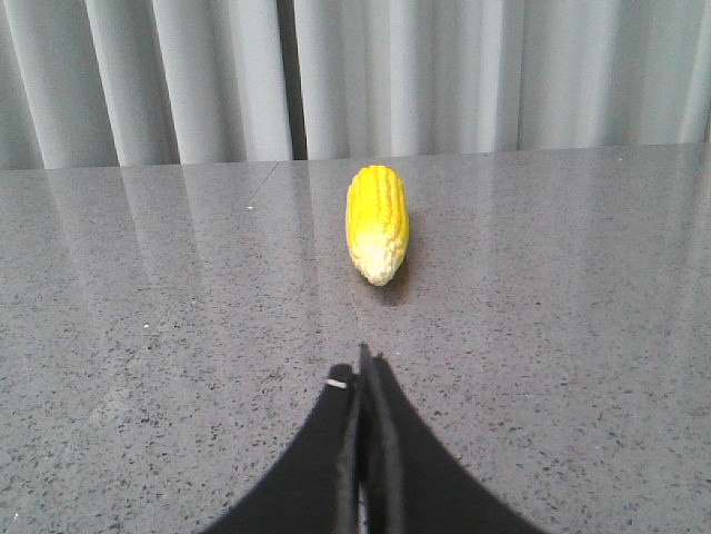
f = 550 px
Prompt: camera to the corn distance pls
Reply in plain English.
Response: Looking through the camera, the corn is about 37.0 centimeters away.

